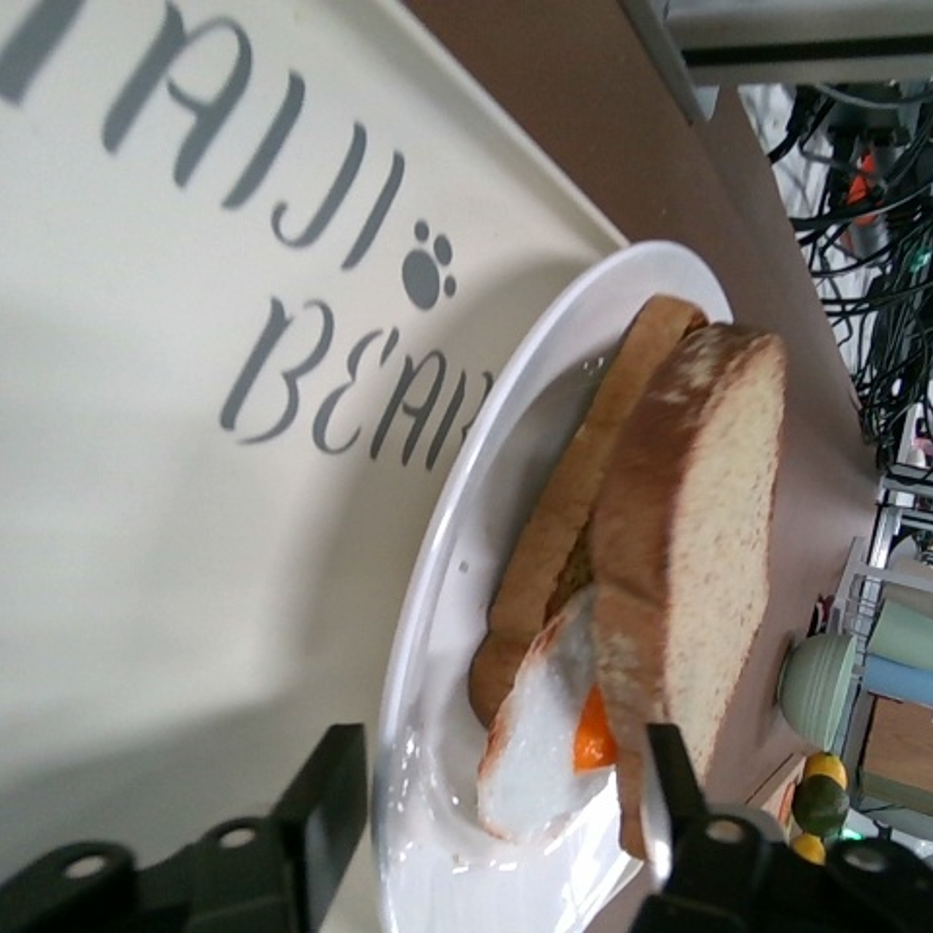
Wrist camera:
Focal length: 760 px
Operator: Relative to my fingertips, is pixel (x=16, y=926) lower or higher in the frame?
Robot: Pixel (x=16, y=926) is lower in the frame.
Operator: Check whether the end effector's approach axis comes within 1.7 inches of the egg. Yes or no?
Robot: Yes.
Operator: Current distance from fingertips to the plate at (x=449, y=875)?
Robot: 3 inches.
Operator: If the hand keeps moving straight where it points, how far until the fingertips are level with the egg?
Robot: 2 inches.
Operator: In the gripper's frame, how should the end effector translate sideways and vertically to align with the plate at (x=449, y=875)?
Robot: Left 1 inch, down 2 inches.
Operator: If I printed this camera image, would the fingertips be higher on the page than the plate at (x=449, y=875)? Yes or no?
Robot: Yes.
